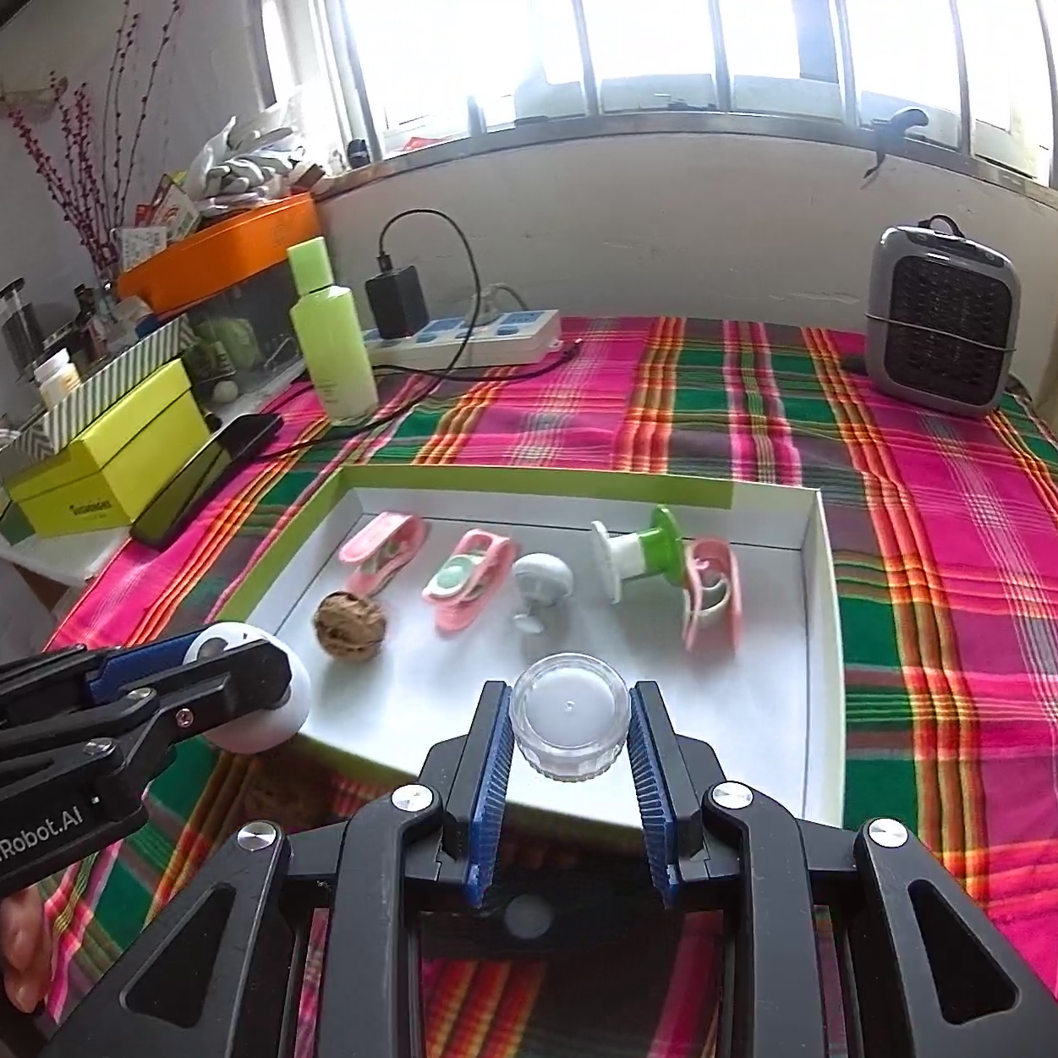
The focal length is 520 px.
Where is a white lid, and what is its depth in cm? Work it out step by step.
Location: (568, 719)
Endpoints: (558, 780), (580, 654)
Span in the image = sqrt((580 - 558)^2 + (780 - 654)^2) = 128 px
True span: about 3.0 cm
Depth = focal length * true span / span in the image = 520 * 3.0 / 128 = 12.2 cm
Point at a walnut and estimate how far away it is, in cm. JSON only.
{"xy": [348, 627], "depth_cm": 19.7}
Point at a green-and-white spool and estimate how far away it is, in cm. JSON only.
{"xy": [640, 545], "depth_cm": 20.3}
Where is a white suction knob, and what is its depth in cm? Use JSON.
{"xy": [539, 583], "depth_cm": 20.8}
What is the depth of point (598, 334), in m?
0.451
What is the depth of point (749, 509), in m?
0.215
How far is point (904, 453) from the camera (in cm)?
27.3
